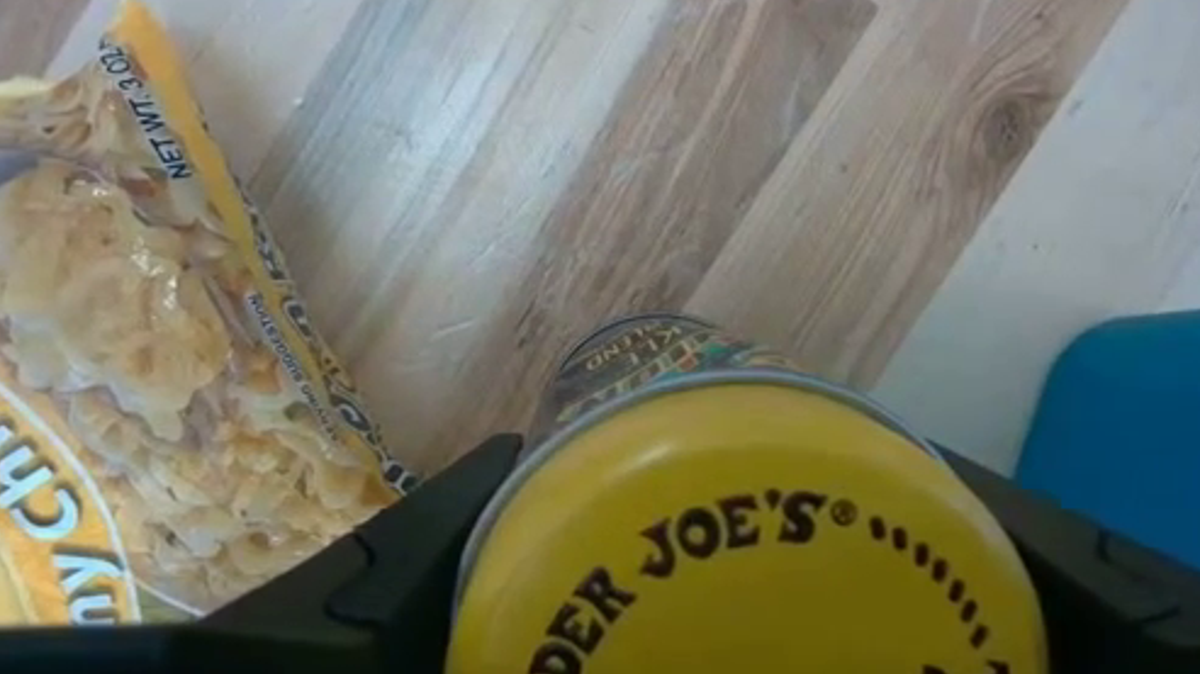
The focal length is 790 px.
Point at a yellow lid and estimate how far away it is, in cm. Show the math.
Position in the image: (748, 599)
Edges: (470, 573), (1023, 573)
Apparent size = 1023 − 470 = 553 px
Actual size ≈ 4.4 cm
Distance from the camera = focal length × actual size ÷ apparent size = 790 × 4.4 ÷ 553 = 6.3 cm
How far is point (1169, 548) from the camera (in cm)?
12.1
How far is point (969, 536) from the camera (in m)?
0.061
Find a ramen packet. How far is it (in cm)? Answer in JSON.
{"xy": [122, 453], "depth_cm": 12.0}
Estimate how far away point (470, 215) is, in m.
0.163
